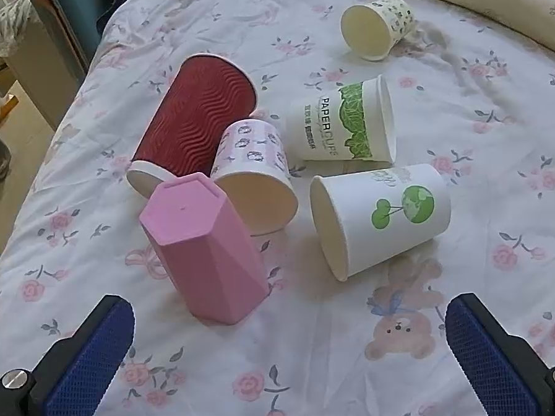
[request] Estimate the true distance between the pink hexagonal cup near x=199, y=237 and the pink-print paper cup near x=250, y=161. (Unit: m) A rough figure will do. Number only.
[reply] 0.08
[request] how wide the pink hexagonal cup near x=199, y=237 is, in m? A rough figure will do. Number only.
[reply] 0.05
[request] When you look at this photo, can you tell me which of the two, the pink hexagonal cup near x=199, y=237 or the pink-print paper cup near x=250, y=161, is positioned farther away from the camera that took it?
[reply] pink-print paper cup
